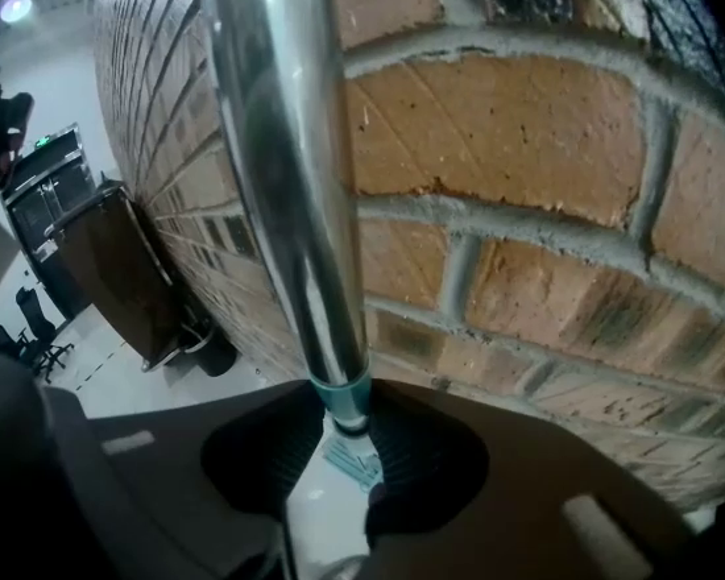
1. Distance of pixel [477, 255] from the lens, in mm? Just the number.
77
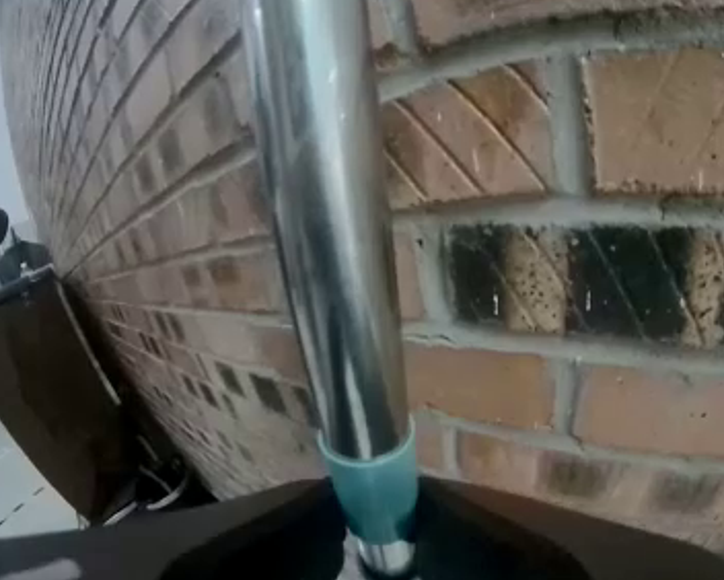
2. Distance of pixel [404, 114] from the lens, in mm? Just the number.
126
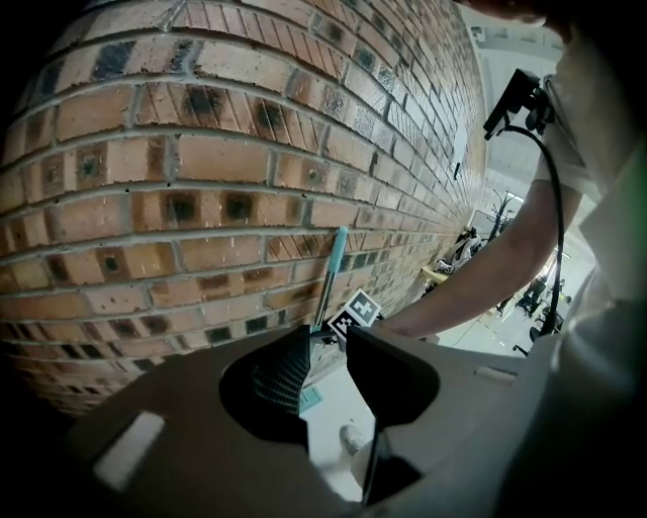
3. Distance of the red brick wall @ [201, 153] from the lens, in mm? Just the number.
123
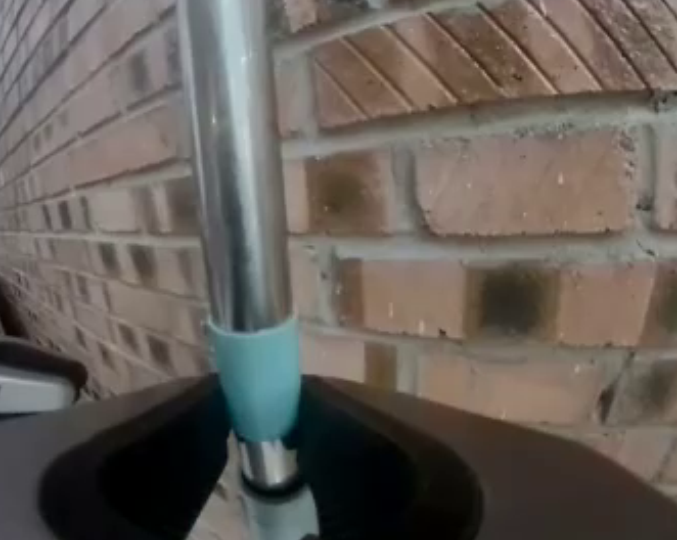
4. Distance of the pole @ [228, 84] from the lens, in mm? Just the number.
57
